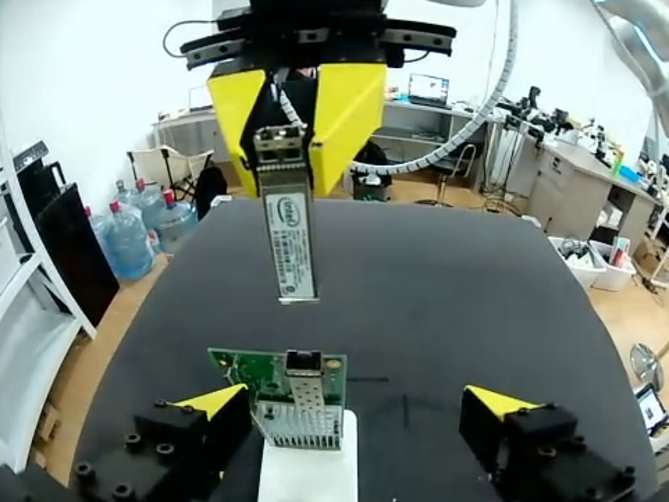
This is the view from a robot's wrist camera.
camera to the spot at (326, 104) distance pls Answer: 7.4cm
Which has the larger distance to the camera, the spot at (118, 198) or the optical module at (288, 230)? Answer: the spot at (118, 198)
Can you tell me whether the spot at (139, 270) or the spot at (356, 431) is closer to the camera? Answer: the spot at (356, 431)
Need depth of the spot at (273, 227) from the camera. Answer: 8.5cm
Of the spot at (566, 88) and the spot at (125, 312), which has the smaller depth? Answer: the spot at (125, 312)
